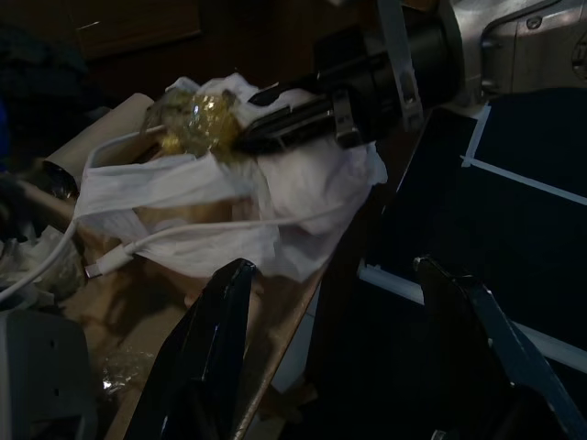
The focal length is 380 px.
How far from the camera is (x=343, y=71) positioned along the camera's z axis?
0.645 ft

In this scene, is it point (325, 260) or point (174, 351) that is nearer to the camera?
point (174, 351)

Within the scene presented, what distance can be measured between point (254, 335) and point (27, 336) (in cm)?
11.3

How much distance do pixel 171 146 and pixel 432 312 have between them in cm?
19.4

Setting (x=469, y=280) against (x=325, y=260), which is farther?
(x=325, y=260)

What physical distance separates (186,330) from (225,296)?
0.012m

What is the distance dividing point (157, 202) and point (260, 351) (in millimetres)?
103

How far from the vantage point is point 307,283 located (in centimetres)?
24.6

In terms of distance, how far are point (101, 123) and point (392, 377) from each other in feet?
2.842

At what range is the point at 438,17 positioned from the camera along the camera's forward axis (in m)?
0.196

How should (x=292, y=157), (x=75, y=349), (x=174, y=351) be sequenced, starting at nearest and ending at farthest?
1. (x=174, y=351)
2. (x=75, y=349)
3. (x=292, y=157)

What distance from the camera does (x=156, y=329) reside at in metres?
0.214

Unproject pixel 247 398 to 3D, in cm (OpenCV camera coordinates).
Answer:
(-3.1, 9.8, 19.7)

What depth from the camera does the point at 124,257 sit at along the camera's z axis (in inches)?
7.47

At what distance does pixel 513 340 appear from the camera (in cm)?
7.1

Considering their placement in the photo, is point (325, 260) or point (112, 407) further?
point (325, 260)

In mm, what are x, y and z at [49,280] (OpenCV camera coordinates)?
(-143, 37, 204)

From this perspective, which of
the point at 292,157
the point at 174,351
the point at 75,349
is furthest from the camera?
the point at 292,157

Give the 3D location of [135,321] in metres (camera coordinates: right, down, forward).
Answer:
(-0.099, 0.062, 0.213)

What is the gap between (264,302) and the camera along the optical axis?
23.4 cm

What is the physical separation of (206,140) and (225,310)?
6.40 inches

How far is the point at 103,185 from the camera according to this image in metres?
0.184

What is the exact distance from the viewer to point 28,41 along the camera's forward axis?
27.1 cm
